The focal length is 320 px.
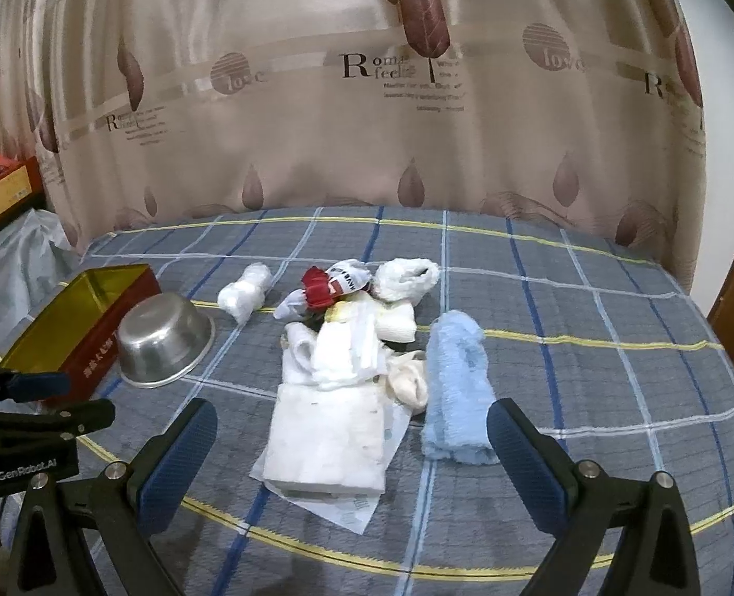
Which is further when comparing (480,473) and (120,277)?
(120,277)

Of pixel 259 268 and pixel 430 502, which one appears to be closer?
pixel 430 502

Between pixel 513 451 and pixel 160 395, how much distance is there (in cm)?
29.1

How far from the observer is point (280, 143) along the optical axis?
0.485 meters

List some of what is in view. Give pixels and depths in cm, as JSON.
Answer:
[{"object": "cream sock", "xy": [409, 379], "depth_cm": 22.6}, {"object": "blue fluffy towel", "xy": [459, 382], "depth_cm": 20.1}]

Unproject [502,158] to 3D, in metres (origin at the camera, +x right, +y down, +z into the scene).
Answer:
(0.217, -0.221, 0.443)

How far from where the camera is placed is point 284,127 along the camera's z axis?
46.6cm

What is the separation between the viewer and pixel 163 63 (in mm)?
375

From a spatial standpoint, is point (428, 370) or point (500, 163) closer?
point (428, 370)

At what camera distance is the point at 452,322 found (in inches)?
9.05

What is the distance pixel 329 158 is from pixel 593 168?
450 millimetres

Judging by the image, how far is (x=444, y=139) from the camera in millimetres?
436

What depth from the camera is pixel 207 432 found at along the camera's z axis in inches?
3.50

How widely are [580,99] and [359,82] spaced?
0.353 metres

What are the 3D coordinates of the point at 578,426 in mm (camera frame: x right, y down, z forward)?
(175, 103, 206)

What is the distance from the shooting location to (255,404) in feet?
0.791

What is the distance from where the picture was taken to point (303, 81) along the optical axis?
415mm

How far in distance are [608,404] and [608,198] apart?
15.75 inches
